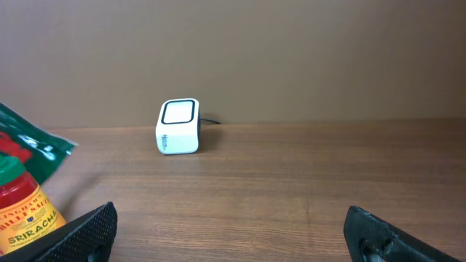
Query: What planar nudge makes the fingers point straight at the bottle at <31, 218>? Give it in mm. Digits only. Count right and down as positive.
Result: [-193, 101]
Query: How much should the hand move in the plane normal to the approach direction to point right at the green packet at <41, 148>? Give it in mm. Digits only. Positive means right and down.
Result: [-286, 100]
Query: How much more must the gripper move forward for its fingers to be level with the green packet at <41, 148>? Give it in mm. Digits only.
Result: 233
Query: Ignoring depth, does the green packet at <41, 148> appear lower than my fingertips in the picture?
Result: no
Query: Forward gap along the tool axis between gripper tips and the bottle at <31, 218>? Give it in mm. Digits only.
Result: 97
